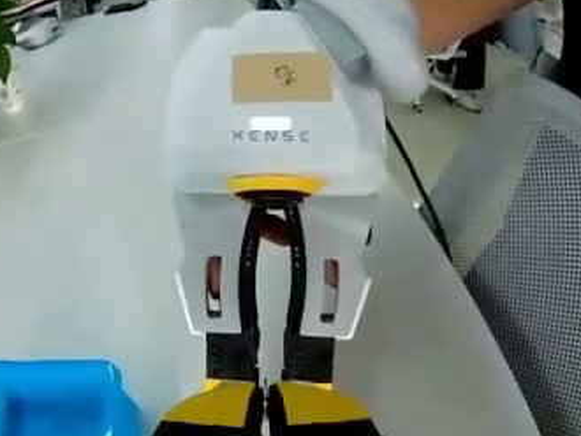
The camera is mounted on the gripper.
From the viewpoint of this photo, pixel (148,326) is 24.6 centimeters away.
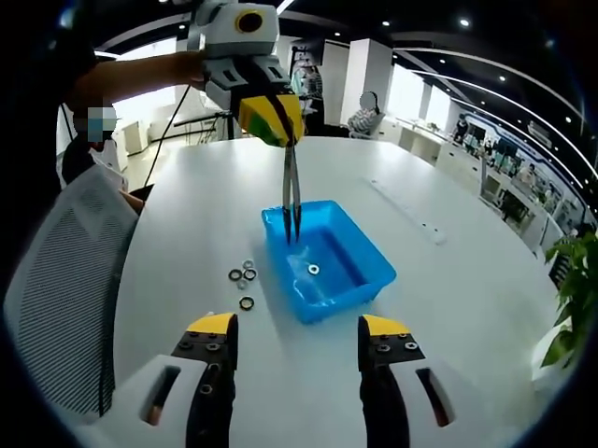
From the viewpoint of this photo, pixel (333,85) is 343.7 centimeters away.
